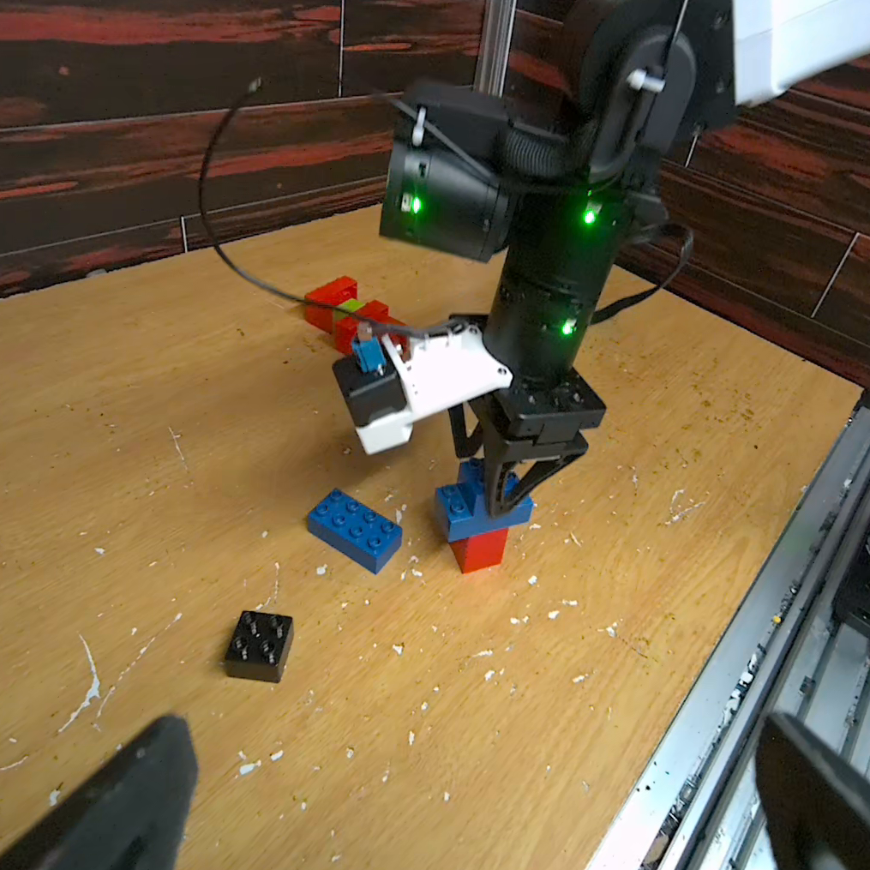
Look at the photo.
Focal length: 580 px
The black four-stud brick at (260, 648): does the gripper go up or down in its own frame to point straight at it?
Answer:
down
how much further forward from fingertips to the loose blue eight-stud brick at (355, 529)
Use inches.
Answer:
10.7 inches
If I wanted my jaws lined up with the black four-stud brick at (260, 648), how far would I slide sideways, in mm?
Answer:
117 millimeters left
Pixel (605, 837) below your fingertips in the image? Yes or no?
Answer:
yes
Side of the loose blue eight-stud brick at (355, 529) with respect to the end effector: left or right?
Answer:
left
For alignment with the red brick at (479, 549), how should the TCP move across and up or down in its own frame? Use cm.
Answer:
1.4 centimeters right / 18.0 centimeters down
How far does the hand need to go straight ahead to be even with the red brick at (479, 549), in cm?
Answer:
26.4 centimeters
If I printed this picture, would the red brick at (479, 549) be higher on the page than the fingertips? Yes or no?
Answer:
yes
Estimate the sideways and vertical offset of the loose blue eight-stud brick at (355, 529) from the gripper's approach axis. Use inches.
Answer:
2.9 inches left / 6.6 inches down
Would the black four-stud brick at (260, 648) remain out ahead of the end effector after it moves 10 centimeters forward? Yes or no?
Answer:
yes
